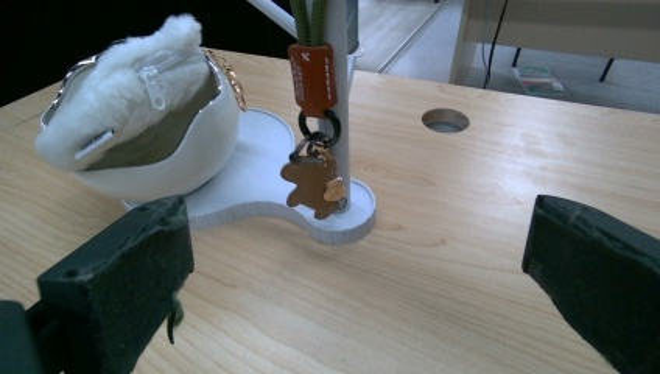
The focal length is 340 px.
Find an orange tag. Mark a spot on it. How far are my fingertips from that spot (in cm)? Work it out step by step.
Where the fingertips would meet: pixel (356, 206), depth ~ 11.2 cm
Orange tag: pixel (312, 59), depth ~ 17.0 cm
Ahead = object depth - fingertip depth = 17.0 - 11.2 = 5.8 cm
Right of the fingertips ~ -1.7 cm
Down from the fingertips ~ -7.0 cm
Straight-line distance = sqrt(ahead**2 + right**2 + down**2) = sqrt(5.8**2 + (-1.7)**2 + (-7.0)**2) = 9.2 cm
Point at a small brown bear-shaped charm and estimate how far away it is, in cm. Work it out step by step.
Pixel: (308, 170)
Edges: (292, 191), (339, 181)
Apparent span = sqrt((339 - 292)**2 + (191 - 181)**2) = 48 px
Physical span ~ 3.2 cm
Distance = focal length * physical span / apparent span = 340 * 3.2 / 48 = 22.7 cm
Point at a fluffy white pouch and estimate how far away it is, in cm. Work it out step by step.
Pixel: (150, 74)
Edges: (36, 146), (200, 43)
Apparent span = sqrt((200 - 36)**2 + (146 - 43)**2) = 194 px
Physical span ~ 11.1 cm
Distance = focal length * physical span / apparent span = 340 * 11.1 / 194 = 19.5 cm
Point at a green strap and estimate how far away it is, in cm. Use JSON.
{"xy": [310, 27], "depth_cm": 16.6}
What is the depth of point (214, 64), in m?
0.256
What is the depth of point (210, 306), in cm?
22.1
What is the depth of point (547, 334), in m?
0.195
